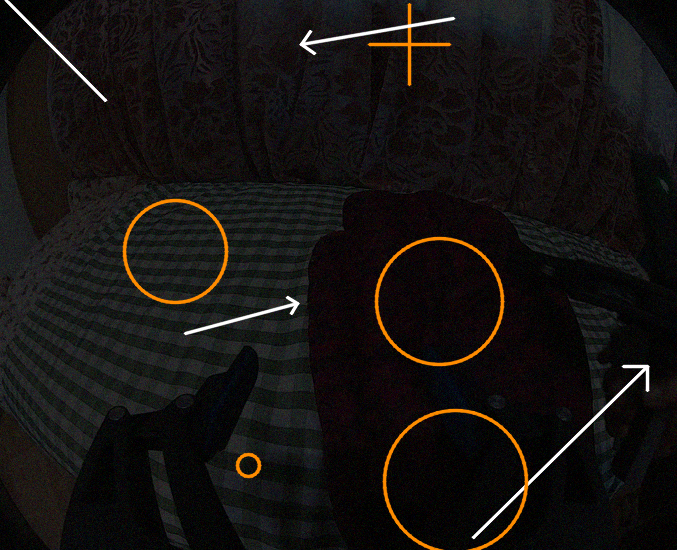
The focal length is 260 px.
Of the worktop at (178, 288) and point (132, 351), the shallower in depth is point (132, 351).
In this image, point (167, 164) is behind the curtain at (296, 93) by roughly 9.6 cm.
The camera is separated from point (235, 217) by 39.0 cm.
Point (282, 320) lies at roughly 24.5 cm from the camera.
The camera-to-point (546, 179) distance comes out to 38.9 cm.
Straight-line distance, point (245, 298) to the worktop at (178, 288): 9.9 cm.
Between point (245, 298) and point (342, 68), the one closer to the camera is point (245, 298).
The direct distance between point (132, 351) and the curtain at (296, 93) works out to 45.8 cm.
